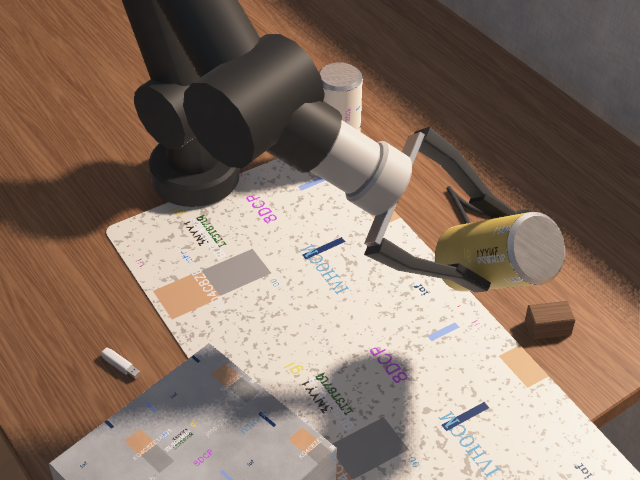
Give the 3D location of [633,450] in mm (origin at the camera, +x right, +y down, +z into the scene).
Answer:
(496, 333, 1716)

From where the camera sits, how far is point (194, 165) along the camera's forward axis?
4.154 ft

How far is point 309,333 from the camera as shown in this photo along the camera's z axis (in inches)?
45.50

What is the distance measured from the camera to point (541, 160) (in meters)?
1.349

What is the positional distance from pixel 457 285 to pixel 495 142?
37.3 centimetres

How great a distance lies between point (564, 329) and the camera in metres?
1.146

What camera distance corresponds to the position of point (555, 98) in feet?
4.703

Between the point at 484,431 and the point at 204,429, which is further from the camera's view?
the point at 484,431

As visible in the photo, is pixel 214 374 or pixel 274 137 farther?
pixel 214 374

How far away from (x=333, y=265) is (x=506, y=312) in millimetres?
199

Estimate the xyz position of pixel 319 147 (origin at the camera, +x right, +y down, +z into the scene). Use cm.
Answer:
(0.0, -7.8, 91.4)

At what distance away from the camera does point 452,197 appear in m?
1.294

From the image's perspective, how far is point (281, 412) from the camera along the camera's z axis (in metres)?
1.005

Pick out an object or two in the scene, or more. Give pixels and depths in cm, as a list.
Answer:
- block (549, 320): 113.5 cm
- plug (120, 363): 111.6 cm

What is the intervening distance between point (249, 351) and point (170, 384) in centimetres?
13.3

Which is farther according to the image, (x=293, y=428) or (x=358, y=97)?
(x=358, y=97)

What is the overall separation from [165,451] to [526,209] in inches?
21.18

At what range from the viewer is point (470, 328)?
3.809 feet
